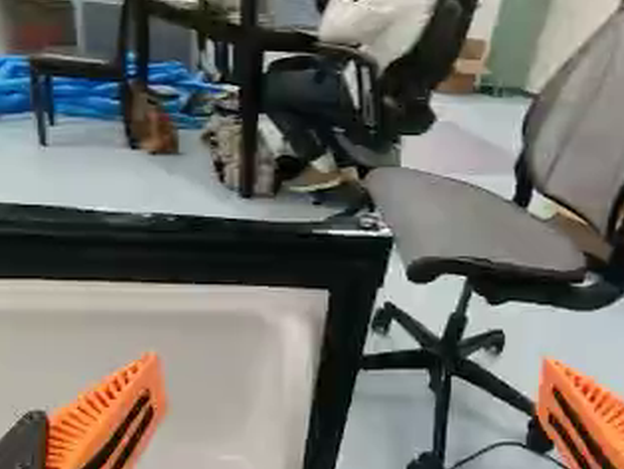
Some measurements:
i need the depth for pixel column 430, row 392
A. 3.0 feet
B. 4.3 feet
B
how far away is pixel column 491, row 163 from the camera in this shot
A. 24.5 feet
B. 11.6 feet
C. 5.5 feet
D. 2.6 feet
B
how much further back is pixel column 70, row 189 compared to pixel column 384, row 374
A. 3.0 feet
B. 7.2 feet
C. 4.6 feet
A
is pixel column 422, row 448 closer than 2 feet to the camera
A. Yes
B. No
B
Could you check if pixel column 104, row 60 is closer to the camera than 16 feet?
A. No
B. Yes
B
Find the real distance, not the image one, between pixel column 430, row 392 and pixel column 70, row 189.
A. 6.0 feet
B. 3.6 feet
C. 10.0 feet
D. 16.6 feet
A
